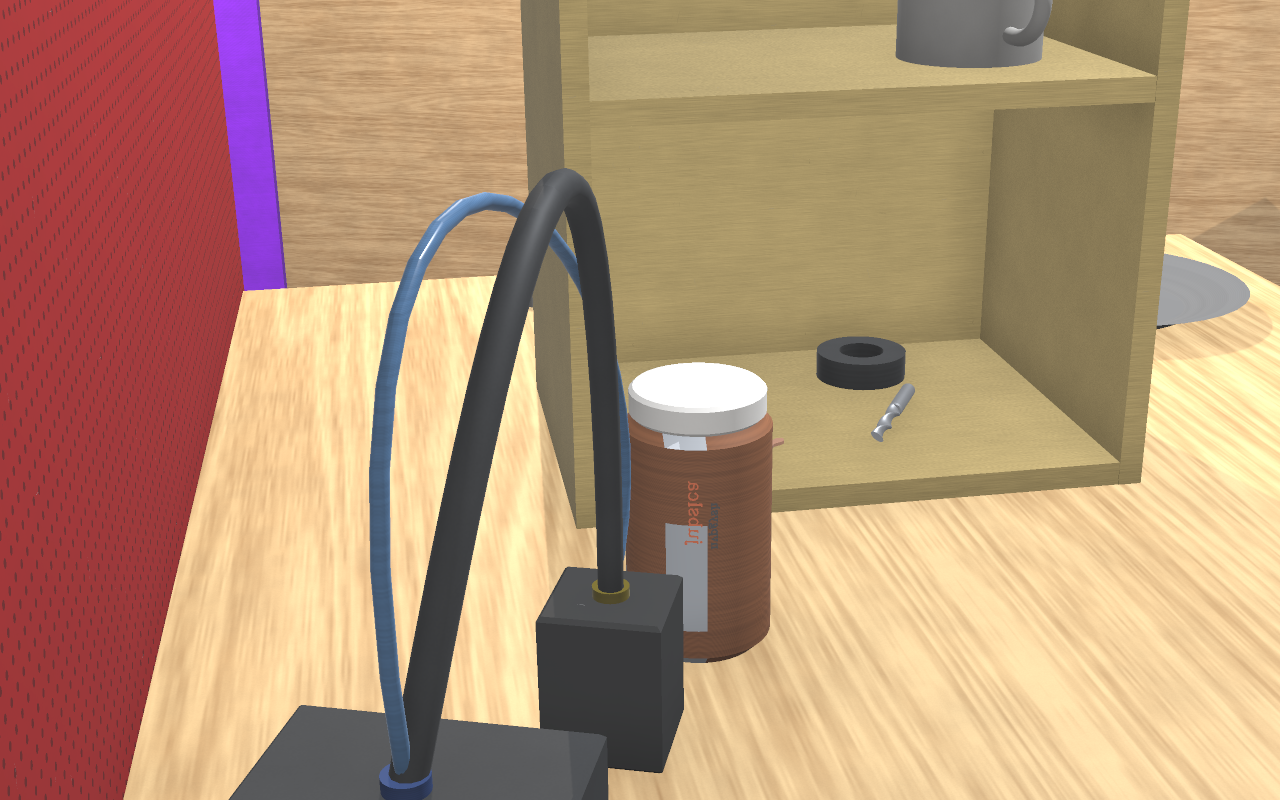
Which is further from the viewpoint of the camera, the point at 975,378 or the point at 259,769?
the point at 975,378

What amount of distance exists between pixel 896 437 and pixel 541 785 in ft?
2.065

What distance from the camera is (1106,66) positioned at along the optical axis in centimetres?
95.7

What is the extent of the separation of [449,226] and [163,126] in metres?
0.613

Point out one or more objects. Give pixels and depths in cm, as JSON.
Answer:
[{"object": "jar", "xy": [704, 499], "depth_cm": 77.5}]

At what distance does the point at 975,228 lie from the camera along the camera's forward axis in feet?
3.959

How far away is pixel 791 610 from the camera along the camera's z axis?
86.4cm

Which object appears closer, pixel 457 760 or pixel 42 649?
pixel 457 760

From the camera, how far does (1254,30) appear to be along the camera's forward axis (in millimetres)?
3165

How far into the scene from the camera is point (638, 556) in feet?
2.636

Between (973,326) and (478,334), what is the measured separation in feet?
1.302

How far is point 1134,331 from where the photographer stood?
97.7cm

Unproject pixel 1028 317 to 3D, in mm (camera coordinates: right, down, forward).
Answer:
(275, -58, 1139)

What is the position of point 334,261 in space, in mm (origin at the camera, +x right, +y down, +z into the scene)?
(-702, -318, 3694)

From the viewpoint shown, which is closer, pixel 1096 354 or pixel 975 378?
pixel 1096 354

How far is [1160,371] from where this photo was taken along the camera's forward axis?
1.207m

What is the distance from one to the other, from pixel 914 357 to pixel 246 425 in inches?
19.27

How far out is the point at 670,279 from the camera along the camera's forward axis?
1.183 m
